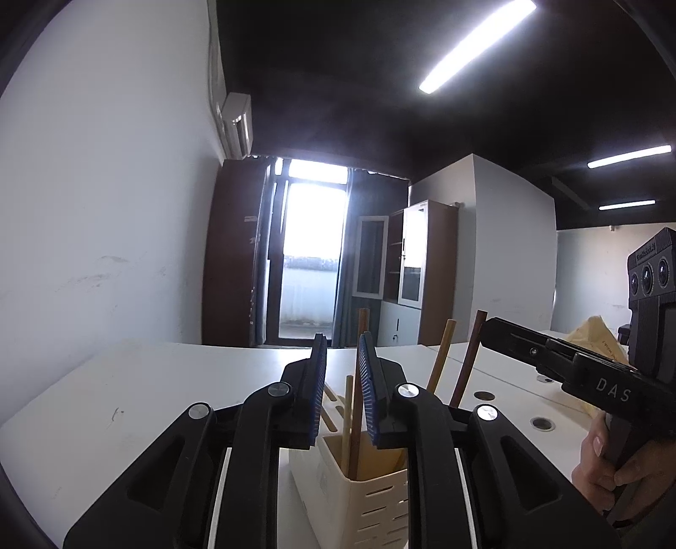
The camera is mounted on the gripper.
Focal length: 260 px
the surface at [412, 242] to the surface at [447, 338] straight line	258.0 cm
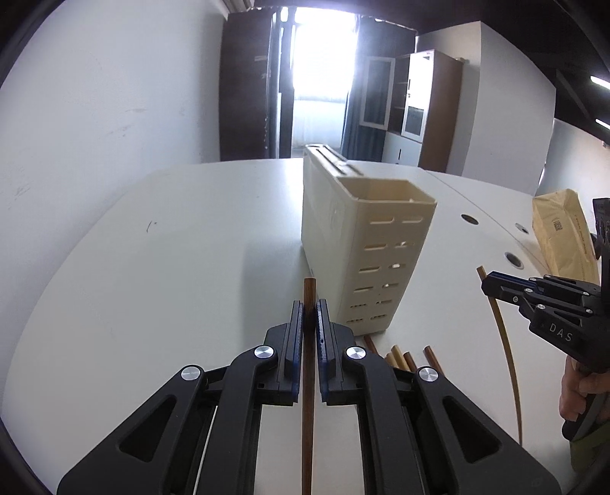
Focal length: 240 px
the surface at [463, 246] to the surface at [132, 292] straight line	63.9 cm
